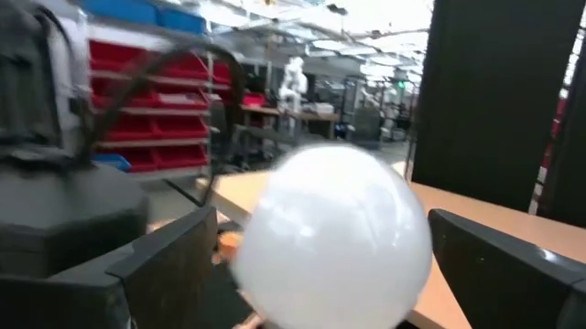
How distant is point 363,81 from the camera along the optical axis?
5.369m

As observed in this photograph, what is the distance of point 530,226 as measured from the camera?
2.625 ft

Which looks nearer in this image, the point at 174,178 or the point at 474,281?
the point at 474,281

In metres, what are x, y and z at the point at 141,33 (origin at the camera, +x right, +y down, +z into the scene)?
(-1.513, -1.304, 2.884)

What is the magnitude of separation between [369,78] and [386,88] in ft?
1.237

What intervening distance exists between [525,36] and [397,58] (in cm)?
465.8

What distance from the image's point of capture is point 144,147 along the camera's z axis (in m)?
2.926

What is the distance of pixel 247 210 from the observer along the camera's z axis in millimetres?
762

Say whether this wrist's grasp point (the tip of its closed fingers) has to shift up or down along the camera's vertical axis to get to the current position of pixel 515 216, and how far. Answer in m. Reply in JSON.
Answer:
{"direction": "down", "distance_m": 0.133}

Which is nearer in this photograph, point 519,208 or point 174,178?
point 519,208

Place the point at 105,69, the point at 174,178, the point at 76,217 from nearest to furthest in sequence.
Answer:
the point at 76,217 → the point at 105,69 → the point at 174,178

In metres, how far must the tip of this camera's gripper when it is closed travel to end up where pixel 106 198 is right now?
0.113

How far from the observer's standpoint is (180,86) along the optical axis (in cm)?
308.5

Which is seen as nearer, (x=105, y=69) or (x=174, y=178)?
(x=105, y=69)

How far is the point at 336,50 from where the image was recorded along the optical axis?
17.848ft

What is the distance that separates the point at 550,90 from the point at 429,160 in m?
0.430

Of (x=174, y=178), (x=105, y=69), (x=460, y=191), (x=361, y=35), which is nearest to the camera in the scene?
(x=460, y=191)

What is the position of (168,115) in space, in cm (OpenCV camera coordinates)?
(-129.7, -51.3, 302.9)

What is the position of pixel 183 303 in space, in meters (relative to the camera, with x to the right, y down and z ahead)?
(-0.031, 0.039, 0.082)

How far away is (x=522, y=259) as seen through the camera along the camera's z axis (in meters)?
0.066

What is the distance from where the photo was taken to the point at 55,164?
163mm

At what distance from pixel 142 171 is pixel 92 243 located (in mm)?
3113

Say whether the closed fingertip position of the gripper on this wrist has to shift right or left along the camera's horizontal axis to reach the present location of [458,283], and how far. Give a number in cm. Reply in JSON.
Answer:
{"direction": "right", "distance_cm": 3.9}

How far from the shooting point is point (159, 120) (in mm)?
2988

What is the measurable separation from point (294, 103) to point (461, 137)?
93.28 inches

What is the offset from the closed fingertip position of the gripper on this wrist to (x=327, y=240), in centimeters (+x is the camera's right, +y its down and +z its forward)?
(-0.1, 0.4, -2.1)

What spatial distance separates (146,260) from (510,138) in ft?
3.848
